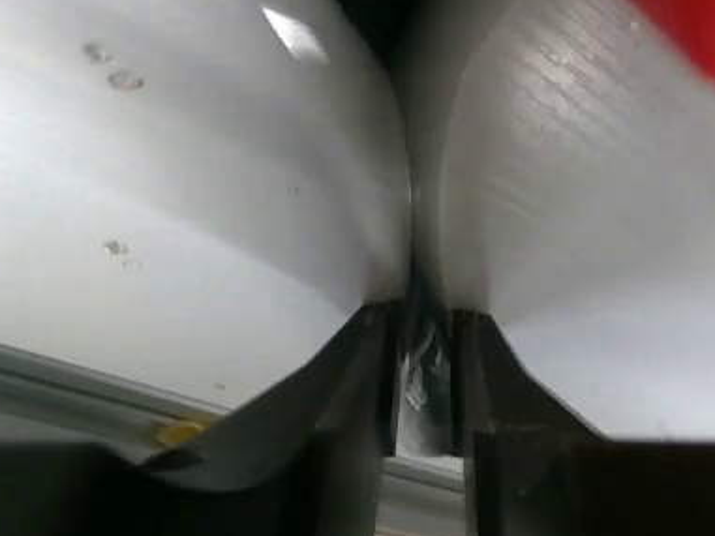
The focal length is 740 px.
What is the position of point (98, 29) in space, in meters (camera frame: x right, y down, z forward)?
(-0.033, -0.031, 0.098)

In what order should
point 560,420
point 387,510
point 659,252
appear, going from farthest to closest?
point 387,510 → point 659,252 → point 560,420

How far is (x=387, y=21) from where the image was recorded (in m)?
0.09

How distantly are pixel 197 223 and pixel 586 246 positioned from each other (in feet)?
0.22

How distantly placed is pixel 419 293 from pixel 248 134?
4.8 centimetres

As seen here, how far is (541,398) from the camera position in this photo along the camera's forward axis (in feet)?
0.31

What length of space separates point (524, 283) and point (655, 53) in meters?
0.06

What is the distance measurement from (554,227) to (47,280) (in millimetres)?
93

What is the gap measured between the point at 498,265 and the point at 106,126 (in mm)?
69

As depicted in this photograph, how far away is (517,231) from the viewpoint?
12.6cm

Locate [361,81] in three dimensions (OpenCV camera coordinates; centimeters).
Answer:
(0.1, -2.6, 10.2)

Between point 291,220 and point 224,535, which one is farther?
point 291,220

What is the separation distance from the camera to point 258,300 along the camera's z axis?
0.15 meters

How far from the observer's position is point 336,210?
124 millimetres

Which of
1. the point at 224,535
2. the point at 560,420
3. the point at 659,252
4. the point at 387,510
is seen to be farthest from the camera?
the point at 387,510

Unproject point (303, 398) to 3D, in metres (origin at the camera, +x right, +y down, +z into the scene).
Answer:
(-0.007, 0.017, 0.097)

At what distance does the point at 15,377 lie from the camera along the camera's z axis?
17.5 centimetres

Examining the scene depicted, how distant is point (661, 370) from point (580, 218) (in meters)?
0.06

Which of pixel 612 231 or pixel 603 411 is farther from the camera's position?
pixel 603 411

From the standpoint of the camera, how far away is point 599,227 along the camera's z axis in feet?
0.41

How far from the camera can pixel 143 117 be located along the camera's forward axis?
0.11 metres

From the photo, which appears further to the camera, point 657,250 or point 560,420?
point 657,250

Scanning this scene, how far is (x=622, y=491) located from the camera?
0.03 m
